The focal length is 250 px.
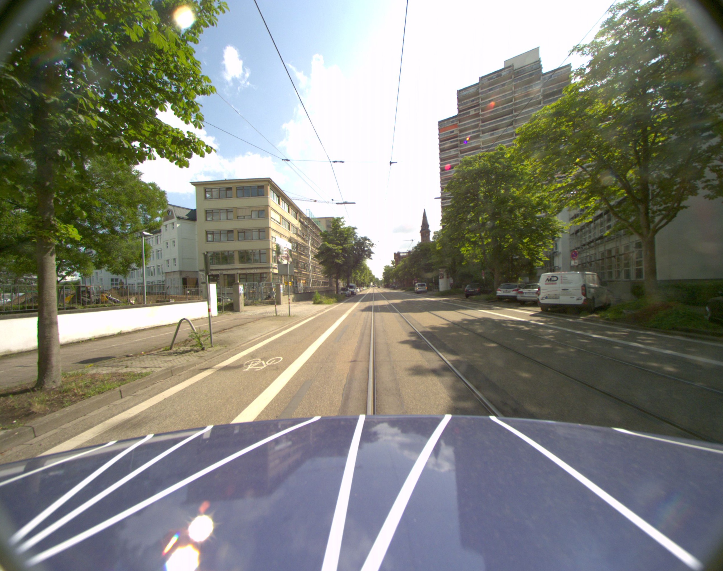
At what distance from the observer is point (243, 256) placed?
5363cm

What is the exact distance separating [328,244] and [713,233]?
30.6 metres

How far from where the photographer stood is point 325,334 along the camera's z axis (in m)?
9.10

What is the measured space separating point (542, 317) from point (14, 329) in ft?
58.7

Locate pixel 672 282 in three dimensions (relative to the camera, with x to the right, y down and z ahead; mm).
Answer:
(19279, -355, 15800)

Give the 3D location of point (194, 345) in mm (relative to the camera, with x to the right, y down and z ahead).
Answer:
(-5411, 1836, 8147)

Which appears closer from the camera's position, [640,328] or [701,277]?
[640,328]

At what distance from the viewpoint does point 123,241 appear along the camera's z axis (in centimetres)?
1578

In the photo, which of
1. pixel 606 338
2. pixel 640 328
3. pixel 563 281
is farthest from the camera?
pixel 563 281

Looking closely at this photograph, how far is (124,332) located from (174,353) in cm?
365

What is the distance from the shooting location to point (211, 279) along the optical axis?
150 feet

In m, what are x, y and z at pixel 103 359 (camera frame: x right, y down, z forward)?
(-6.55, 1.80, 6.41)

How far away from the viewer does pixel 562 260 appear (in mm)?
33228

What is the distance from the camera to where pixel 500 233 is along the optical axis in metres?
20.0

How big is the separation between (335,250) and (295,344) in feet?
83.4

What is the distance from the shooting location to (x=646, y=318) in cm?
820

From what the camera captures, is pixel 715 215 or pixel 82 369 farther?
pixel 715 215

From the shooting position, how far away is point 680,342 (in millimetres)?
6672

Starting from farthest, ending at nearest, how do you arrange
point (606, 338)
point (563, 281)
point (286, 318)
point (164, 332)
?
point (286, 318), point (563, 281), point (164, 332), point (606, 338)

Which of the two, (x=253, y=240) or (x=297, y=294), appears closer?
(x=297, y=294)

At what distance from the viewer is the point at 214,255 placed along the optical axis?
150 ft

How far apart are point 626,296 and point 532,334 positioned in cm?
1601

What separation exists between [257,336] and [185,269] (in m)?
56.1
